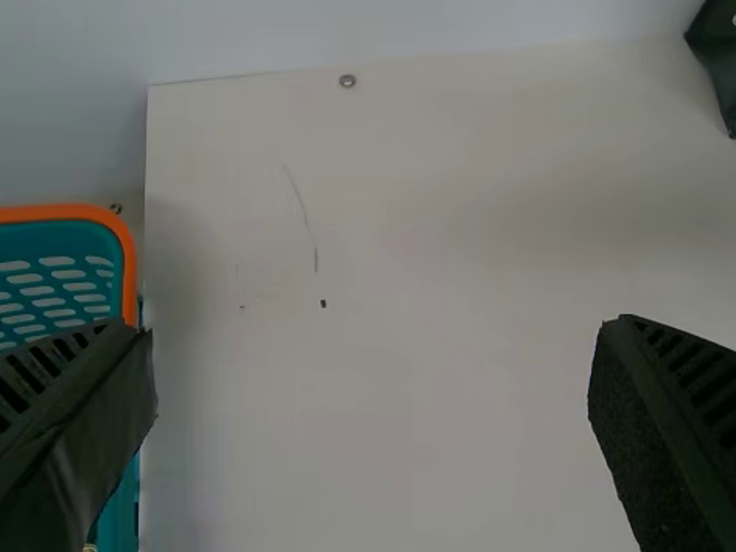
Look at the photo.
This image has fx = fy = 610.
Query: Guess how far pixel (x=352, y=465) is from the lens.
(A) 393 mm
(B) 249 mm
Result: A
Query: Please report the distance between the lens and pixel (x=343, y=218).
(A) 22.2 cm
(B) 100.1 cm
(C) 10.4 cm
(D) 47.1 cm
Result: D
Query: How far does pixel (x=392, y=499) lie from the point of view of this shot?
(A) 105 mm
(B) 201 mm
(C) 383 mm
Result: C
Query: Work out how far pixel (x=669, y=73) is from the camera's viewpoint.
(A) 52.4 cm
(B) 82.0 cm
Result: A
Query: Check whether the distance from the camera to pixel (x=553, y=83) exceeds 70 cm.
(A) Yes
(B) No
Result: B
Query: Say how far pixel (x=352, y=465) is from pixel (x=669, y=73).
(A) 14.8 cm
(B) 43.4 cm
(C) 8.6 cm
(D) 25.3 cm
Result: B
